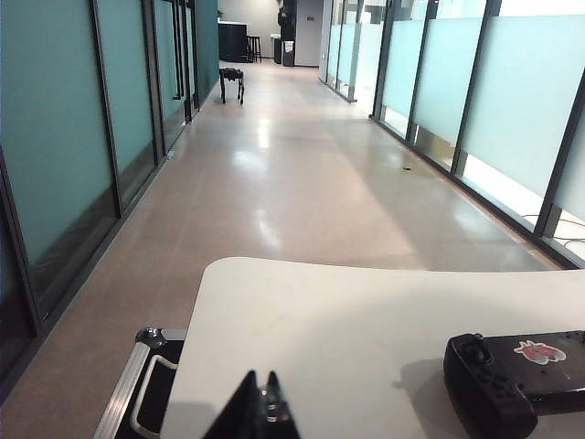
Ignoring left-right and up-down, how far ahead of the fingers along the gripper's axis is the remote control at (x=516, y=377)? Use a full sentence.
Only counting the approach direction, the remote control at (x=516, y=377) is forward of the fingertip plane by 0.203 m.

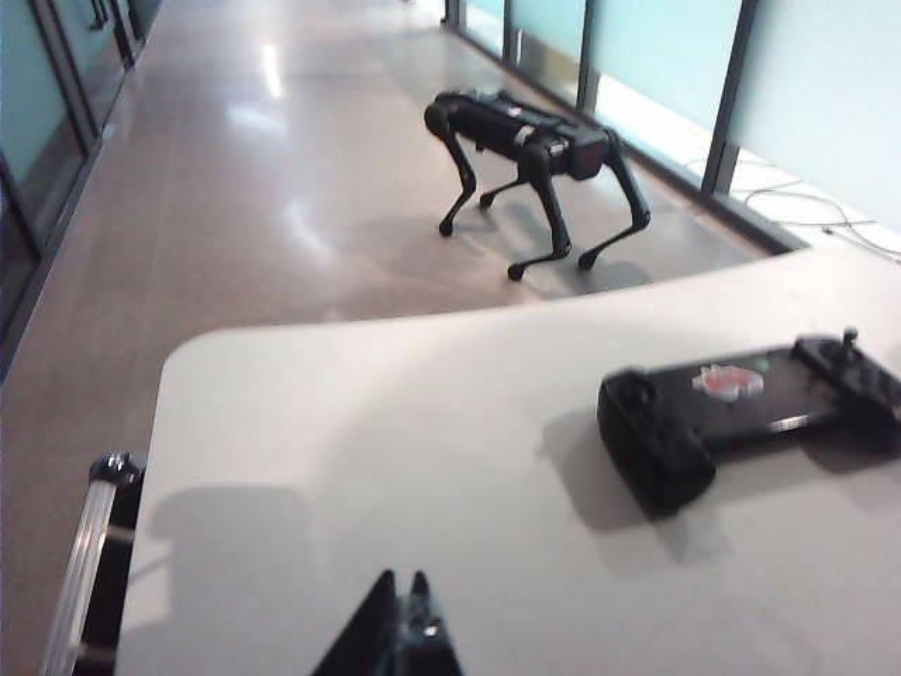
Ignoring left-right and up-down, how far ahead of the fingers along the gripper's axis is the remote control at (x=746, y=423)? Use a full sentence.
Only counting the approach direction, the remote control at (x=746, y=423) is forward of the fingertip plane by 0.291 m.

